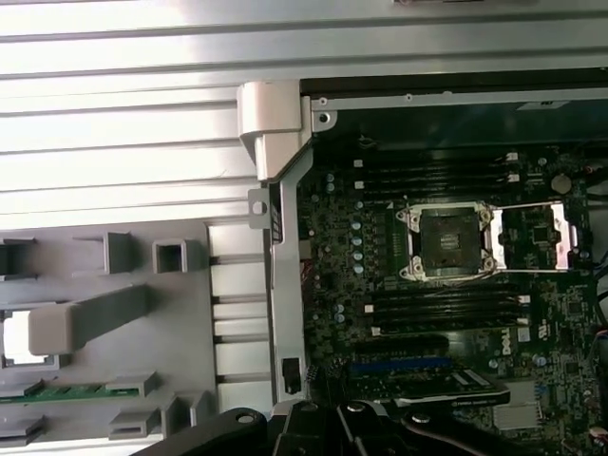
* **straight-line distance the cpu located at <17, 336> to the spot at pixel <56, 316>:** 17.3 cm
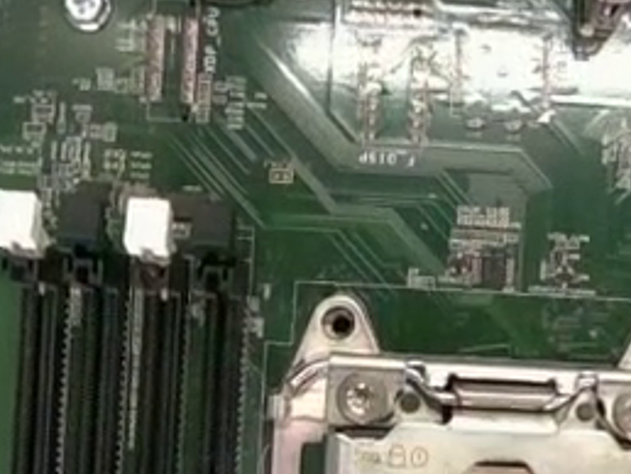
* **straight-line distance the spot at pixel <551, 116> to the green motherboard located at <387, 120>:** 2.9 cm
